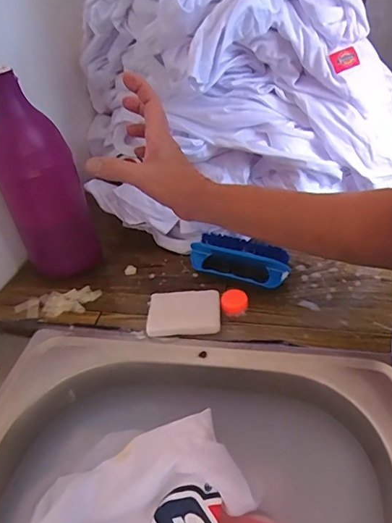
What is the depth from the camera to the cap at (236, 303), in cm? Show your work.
Edges: (220, 302), (248, 302)
Real size across the line of sight ≈ 3.2 cm
Apparent size = 248 - 220 = 28 px
Focal length ≈ 440 px
Distance from the camera = focal length × real size / apparent size = 440 × 3.2 / 28 = 50.3 cm
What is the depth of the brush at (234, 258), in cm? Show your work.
Edges: (191, 247), (291, 271)
Real size across the line of sight ≈ 12.8 cm
Apparent size = √((291 - 191)² + (271 - 247)²) = 103 px
Distance from the camera = focal length × real size / apparent size = 440 × 12.8 / 103 = 54.7 cm
